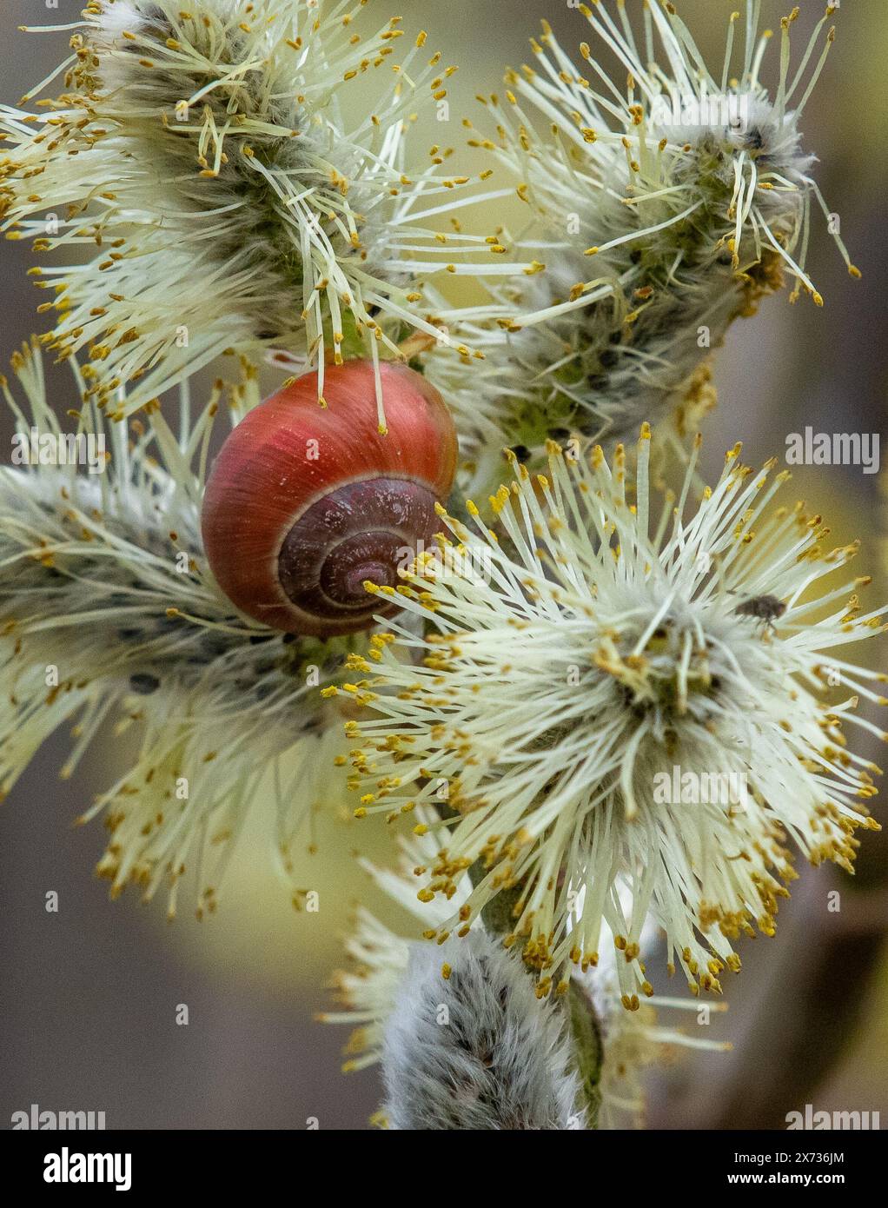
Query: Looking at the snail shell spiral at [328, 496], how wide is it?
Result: 1.9 cm
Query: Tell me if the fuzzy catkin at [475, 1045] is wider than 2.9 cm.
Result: No
